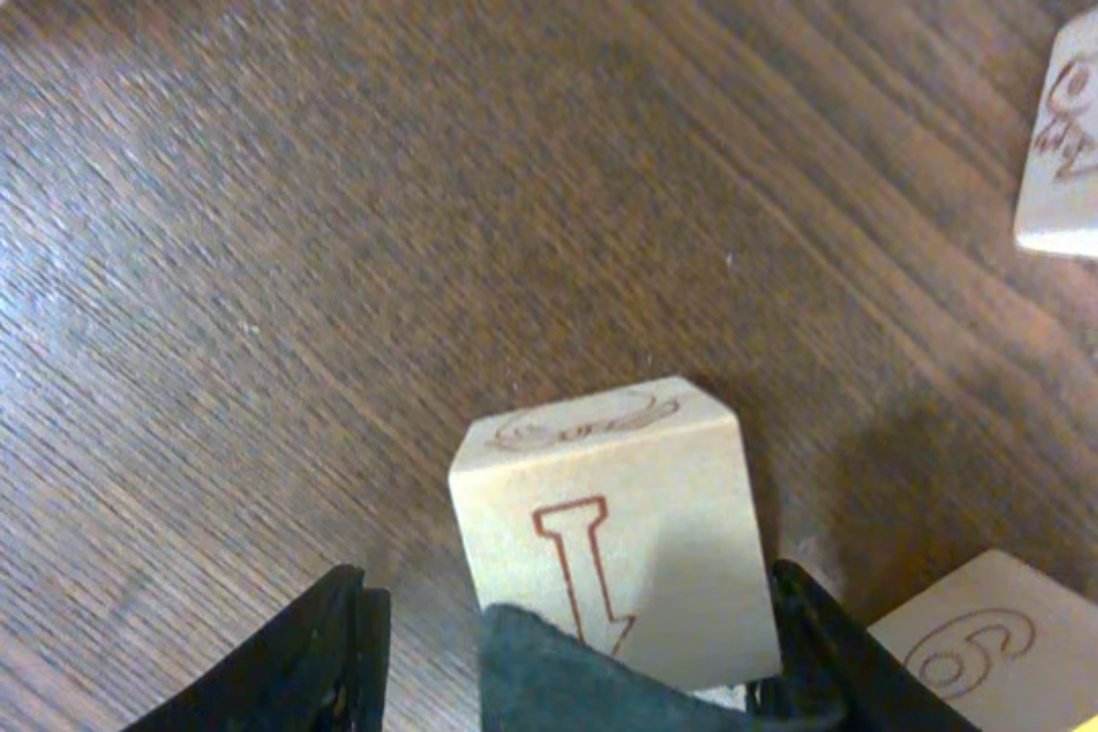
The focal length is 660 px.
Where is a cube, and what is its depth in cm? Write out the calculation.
Position in the image: (598, 478)
Opposite edges: (472, 573), (756, 520)
Size in pixels = √((756 - 472)² + (573 - 520)²) = 289 px
Real size ≈ 3.2 cm
Distance from the camera = focal length × real size / size in pixels = 660 × 3.2 / 289 = 7.3 cm
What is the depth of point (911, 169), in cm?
9.5
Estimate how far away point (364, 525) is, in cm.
10.3
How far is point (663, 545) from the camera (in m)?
0.07
